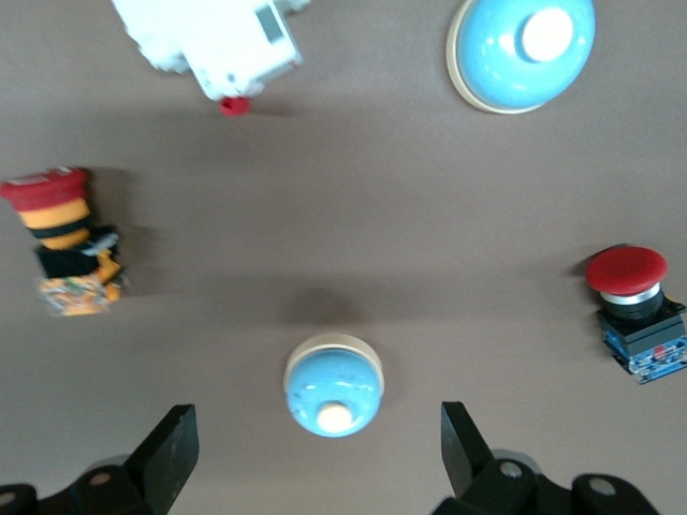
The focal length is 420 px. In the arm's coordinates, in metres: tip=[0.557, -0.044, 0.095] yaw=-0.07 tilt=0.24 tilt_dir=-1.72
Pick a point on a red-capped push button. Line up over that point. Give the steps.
Red-capped push button: pixel (624, 270)
Going straight down, the gripper lands at: (329, 299)
Error right in the picture ≈ 0.162 m
Error up in the picture ≈ 0.027 m
Picture right, in the arm's axes = (cos(yaw), sin(yaw)) = (cos(-0.07), sin(-0.07)) = (0.998, -0.070)
Picture up, in the arm's axes = (-sin(yaw), cos(yaw)) = (0.070, 0.998)
Move = error right × picture right + error up × picture up = 0.162 × (0.998, -0.070) + 0.027 × (0.070, 0.998) = (0.164, 0.016) m
Target = tip + move = (0.557, -0.044) + (0.164, 0.016) = (0.721, -0.028) m
Distance to move = √(0.164² + 0.016²) = 0.165 m
Lined up to begin with (within 0.02 m)? 0.165 ≥ 0.02, so no
